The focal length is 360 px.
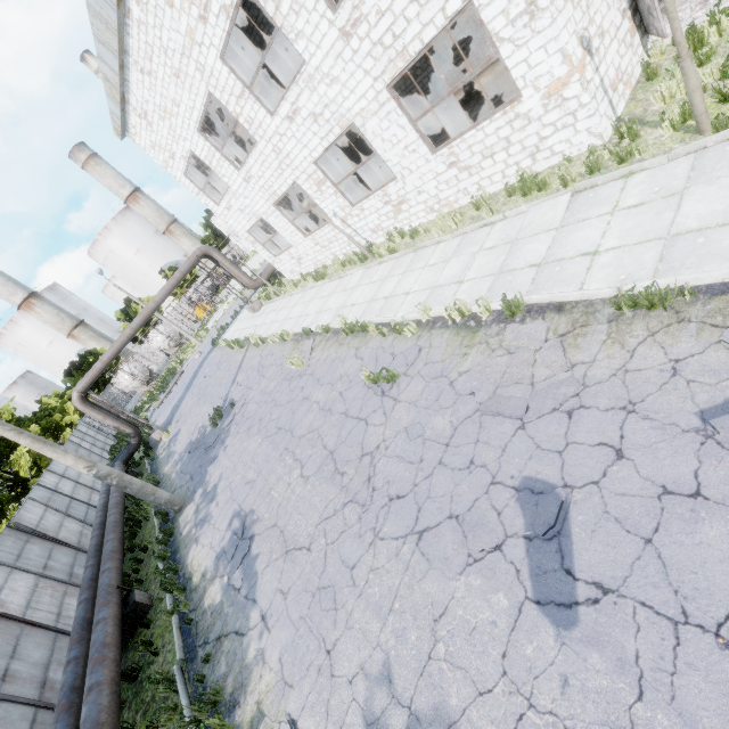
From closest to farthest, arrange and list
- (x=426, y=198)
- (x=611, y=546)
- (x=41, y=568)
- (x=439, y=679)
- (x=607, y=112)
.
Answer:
(x=611, y=546)
(x=439, y=679)
(x=607, y=112)
(x=426, y=198)
(x=41, y=568)

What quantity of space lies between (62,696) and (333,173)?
87.1ft

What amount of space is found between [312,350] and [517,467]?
9.36 metres

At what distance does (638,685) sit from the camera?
3.02m

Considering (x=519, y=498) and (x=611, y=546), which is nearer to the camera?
(x=611, y=546)

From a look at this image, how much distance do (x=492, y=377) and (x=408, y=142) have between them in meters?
8.03

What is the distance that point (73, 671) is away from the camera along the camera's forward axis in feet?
26.4

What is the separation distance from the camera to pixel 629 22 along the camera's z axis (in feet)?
27.6

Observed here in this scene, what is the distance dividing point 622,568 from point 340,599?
3963mm

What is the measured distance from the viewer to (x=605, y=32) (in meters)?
7.83

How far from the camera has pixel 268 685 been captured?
5.66 m

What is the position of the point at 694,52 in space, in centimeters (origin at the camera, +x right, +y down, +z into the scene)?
(646, -610, 714)

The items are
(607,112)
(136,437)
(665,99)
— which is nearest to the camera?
(665,99)

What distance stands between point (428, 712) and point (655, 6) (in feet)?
43.5

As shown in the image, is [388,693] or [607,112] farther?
[607,112]

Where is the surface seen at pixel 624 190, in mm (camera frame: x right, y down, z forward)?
(4781, -3191, 6695)

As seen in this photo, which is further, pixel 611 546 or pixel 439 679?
pixel 439 679

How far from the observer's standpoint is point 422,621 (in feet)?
15.0

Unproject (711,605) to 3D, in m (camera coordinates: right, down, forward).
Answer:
(2.85, 1.98, 3.00)

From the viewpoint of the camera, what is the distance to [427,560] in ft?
16.5

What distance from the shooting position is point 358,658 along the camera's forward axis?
192 inches

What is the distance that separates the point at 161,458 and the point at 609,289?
69.6 feet

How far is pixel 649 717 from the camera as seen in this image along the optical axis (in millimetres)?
2877
